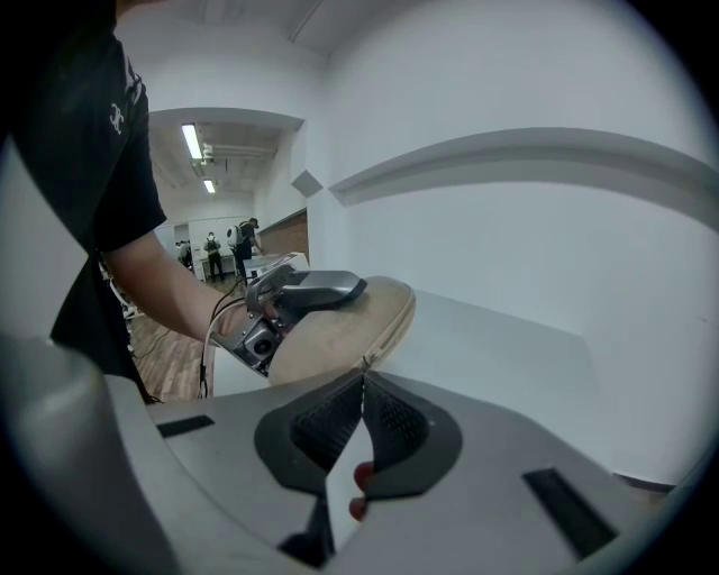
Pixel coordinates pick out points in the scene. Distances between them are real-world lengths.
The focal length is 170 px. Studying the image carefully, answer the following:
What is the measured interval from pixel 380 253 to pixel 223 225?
5.31 m

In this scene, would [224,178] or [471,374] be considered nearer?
[471,374]

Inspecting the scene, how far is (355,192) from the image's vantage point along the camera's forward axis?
1226 mm

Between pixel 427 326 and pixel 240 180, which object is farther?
pixel 240 180

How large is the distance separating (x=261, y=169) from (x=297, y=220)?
278.1 cm

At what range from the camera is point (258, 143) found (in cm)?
225.9

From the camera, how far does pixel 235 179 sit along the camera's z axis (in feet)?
11.98

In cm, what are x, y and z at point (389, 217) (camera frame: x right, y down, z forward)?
(17.3, -45.4, 103.8)

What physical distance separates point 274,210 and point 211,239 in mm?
2644

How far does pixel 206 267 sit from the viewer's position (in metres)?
3.91

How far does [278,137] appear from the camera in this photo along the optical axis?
229.9cm

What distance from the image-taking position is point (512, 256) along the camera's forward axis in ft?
1.86

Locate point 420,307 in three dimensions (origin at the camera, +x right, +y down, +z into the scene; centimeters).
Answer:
(27.0, 8.9, 76.0)

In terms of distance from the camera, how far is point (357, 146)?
2.997 feet

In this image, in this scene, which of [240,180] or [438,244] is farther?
[240,180]

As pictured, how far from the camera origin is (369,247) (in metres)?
1.24

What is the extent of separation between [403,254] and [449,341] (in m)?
0.64

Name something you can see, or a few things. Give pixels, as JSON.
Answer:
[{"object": "case", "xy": [338, 336]}]
